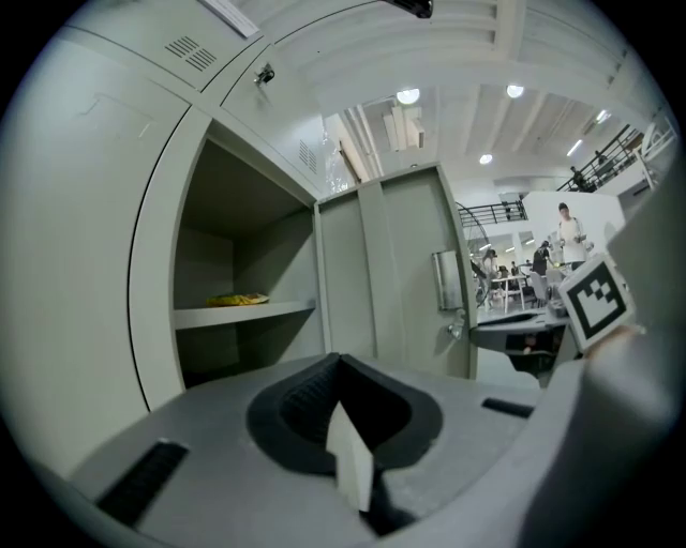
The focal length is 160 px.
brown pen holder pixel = no brown pen holder in this image
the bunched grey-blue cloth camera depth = bunched grey-blue cloth not found
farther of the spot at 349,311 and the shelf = the spot at 349,311
